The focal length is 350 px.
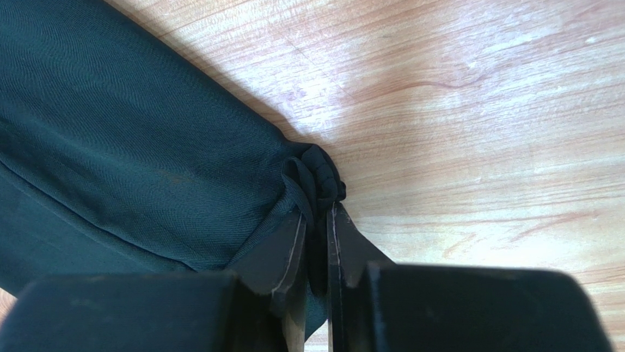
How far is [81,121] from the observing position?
163 mm

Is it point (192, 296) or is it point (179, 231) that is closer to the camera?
point (192, 296)

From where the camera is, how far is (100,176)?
178 mm

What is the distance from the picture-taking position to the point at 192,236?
184 millimetres

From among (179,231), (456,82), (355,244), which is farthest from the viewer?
(179,231)

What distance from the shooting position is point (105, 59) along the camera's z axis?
0.474ft

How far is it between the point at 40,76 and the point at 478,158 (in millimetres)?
191

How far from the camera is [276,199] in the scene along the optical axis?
15.9 cm

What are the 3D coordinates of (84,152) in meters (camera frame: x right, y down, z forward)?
(-0.111, -0.012, 0.171)

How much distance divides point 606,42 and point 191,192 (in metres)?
0.166

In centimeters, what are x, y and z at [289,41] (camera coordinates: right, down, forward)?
(-0.8, -4.9, 12.7)

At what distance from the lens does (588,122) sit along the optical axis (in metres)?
0.115

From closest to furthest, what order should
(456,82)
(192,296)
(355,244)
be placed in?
(192,296) → (355,244) → (456,82)

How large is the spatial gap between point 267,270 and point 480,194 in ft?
0.318

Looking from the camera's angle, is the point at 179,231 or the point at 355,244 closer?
the point at 355,244

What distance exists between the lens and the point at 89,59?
5.74 inches

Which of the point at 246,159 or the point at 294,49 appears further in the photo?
the point at 246,159

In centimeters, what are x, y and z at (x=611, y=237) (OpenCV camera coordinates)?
(11.4, 2.3, 13.2)

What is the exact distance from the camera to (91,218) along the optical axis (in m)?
0.188

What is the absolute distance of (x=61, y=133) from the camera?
16.8cm

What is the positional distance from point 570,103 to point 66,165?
22.3 cm

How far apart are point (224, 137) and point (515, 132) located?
11.3 centimetres

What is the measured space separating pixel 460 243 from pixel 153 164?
14.2 cm
